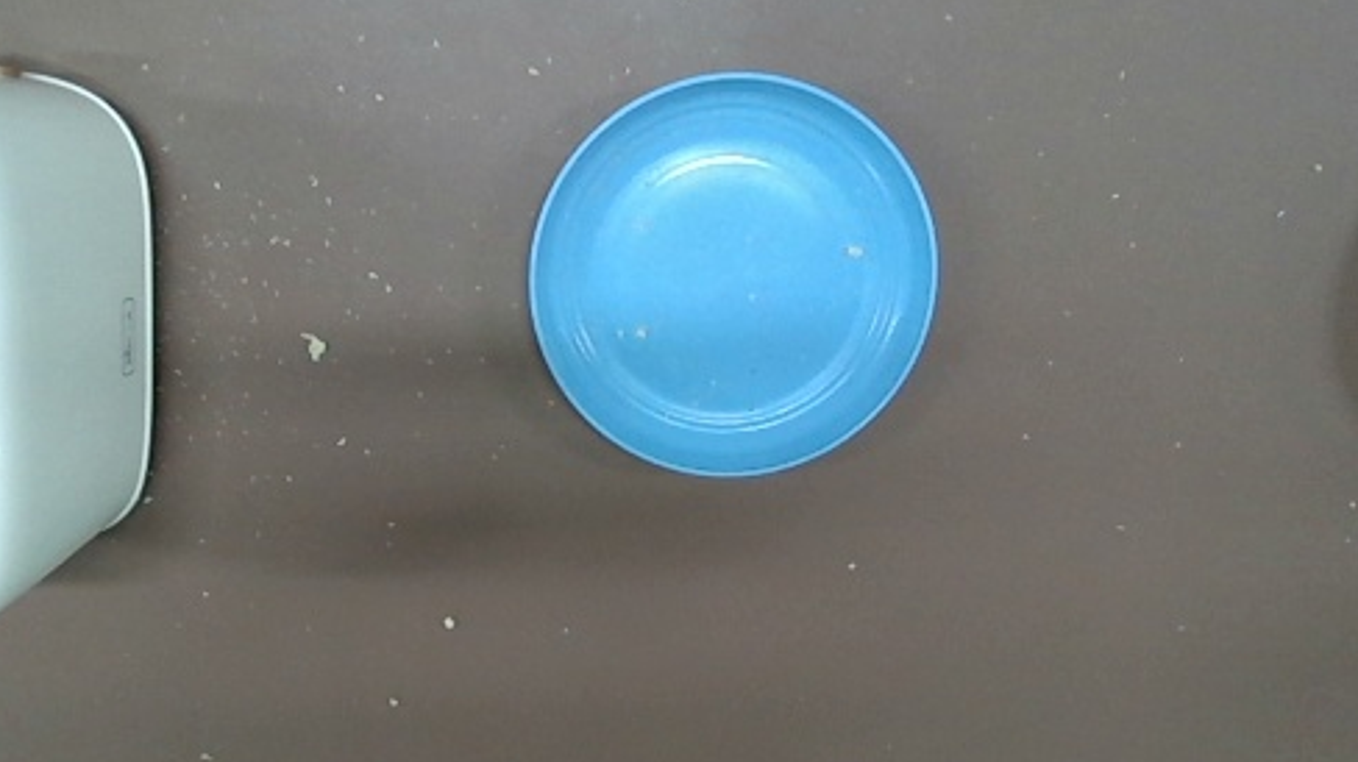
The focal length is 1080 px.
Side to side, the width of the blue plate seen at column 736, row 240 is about 199 millimetres.
